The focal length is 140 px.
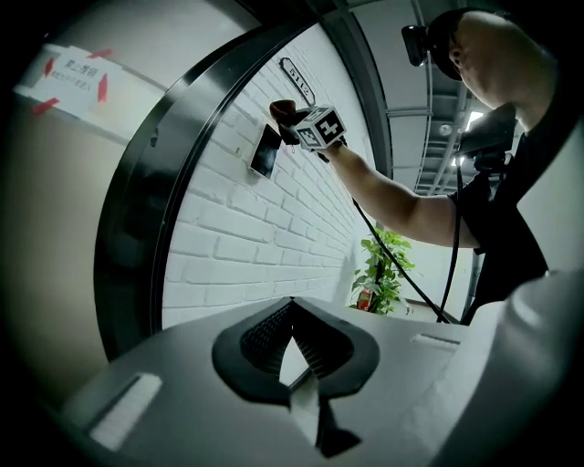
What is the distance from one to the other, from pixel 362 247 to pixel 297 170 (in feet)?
5.83

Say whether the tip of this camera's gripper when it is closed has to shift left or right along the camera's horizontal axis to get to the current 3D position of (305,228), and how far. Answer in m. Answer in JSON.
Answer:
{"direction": "right", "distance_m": 0.047}

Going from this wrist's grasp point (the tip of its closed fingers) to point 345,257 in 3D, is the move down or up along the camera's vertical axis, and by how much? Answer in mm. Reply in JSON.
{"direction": "down", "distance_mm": 183}

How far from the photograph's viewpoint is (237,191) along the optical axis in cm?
33.0

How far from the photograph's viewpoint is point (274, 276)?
47.8cm

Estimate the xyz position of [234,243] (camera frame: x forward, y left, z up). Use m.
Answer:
(0.343, 0.150, -0.032)

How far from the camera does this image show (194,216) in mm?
257

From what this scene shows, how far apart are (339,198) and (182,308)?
0.97m

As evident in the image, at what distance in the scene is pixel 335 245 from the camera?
0.93m

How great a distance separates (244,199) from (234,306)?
307 mm

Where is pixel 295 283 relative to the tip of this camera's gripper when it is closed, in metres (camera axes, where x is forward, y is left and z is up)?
(0.482, -0.003, -0.177)

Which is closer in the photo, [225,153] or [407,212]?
[407,212]

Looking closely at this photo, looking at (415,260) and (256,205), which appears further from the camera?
(415,260)

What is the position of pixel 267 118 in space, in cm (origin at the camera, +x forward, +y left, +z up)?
(35.9, 7.8, 36.0)

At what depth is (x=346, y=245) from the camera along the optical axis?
1166mm

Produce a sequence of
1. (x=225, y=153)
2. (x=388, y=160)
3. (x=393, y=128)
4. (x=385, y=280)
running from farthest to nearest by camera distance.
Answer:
(x=388, y=160) > (x=393, y=128) > (x=385, y=280) > (x=225, y=153)

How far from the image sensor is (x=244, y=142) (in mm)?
318

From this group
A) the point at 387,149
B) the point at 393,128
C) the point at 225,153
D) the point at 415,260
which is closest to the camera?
the point at 225,153

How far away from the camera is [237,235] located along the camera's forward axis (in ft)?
1.14

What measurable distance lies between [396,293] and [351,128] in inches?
65.32

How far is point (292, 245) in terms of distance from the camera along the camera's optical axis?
0.54 metres

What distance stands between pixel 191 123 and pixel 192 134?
0.074 ft

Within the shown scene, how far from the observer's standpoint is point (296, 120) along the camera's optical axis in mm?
316

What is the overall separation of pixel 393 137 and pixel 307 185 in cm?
221.7

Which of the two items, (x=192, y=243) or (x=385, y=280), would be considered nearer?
(x=192, y=243)

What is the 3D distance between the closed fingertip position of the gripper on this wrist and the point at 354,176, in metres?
0.28

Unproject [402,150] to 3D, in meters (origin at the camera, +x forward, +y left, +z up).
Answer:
(1.763, -1.866, 1.373)
